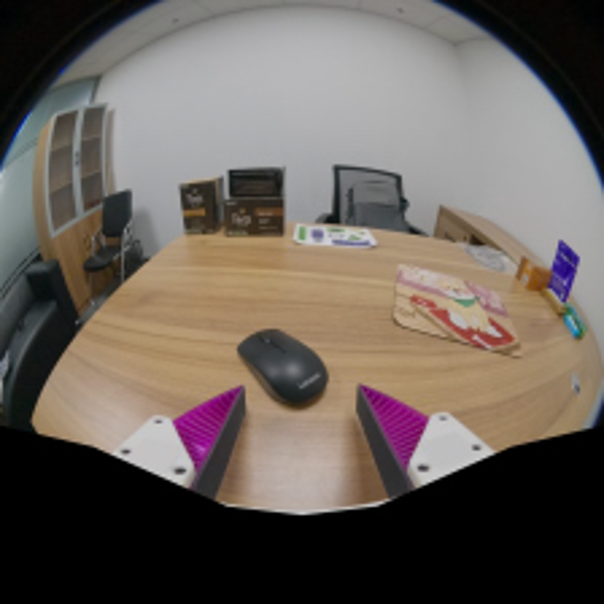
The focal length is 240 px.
Input: i wonder if the black computer mouse at [281, 365] is wider than 10 centimetres
Yes or no?
Output: no
Input: how far between the black computer mouse at [281, 365] and the large wooden table at [190, 311]
Give it in centimeters.
Output: 18.4
